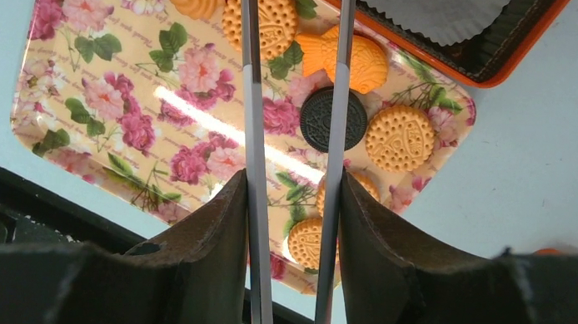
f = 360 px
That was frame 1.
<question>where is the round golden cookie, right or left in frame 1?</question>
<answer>Right.</answer>
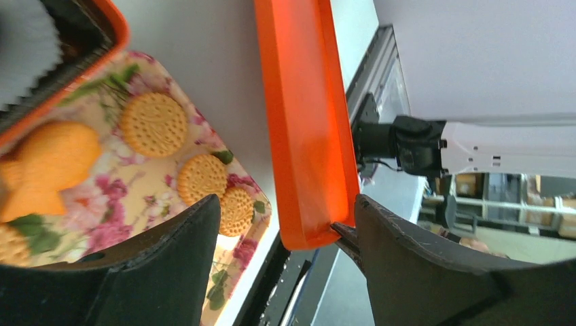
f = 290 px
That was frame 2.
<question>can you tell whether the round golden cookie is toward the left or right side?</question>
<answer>Left.</answer>
